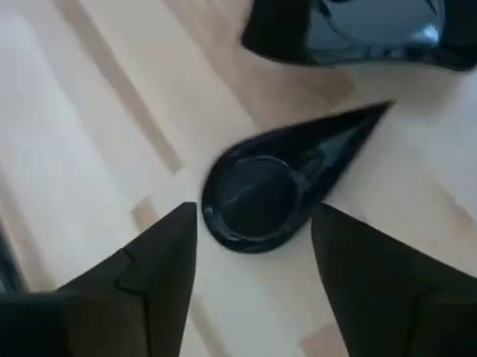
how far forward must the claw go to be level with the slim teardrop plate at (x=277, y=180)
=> 0.049 m
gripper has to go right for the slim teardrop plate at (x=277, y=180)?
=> yes
